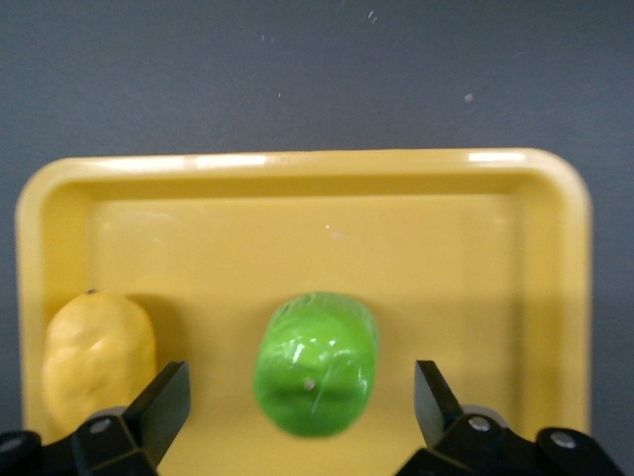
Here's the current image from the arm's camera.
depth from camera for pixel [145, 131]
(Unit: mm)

The picture puts pixel [145, 131] at a depth of 252 mm.

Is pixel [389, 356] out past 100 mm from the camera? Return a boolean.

true

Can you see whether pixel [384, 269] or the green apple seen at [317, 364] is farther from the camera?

Between pixel [384, 269] and the green apple seen at [317, 364], the greater distance from the camera belongs to pixel [384, 269].

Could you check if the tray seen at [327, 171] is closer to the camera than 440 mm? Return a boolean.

true

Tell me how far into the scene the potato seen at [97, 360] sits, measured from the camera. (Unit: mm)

Measured from the camera, the potato seen at [97, 360] is 200 mm away.

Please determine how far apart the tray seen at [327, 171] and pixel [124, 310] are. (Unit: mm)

The distance of the tray seen at [327, 171] from pixel [124, 310] is about 140 mm.

